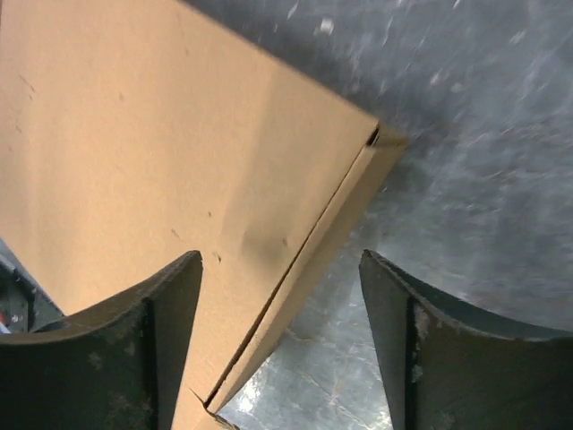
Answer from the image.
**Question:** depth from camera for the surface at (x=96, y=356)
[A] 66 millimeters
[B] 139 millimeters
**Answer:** A

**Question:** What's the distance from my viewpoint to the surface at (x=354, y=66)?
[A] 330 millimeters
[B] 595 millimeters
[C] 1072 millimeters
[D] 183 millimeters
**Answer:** D

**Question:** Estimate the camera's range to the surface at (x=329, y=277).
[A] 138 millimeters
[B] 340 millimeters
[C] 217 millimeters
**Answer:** C

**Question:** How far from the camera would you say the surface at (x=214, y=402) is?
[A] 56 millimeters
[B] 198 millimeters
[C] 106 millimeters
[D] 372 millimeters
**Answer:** B

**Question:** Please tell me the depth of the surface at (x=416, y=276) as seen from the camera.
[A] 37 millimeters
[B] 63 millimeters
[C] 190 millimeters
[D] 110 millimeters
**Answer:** C

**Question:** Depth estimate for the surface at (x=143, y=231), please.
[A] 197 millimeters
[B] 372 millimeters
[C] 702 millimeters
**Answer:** A

